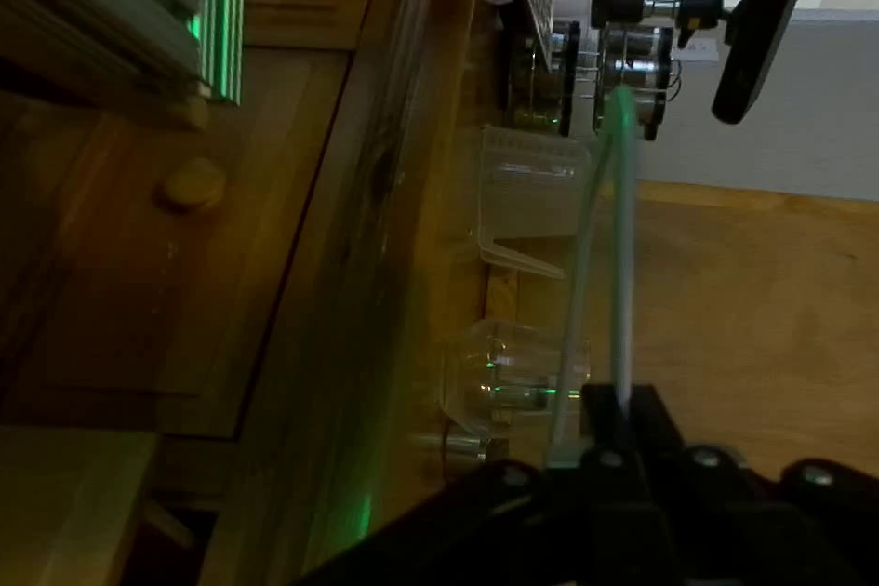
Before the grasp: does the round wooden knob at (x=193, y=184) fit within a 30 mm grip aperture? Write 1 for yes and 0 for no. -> 0
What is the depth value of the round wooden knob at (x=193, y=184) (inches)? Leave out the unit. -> 20.0
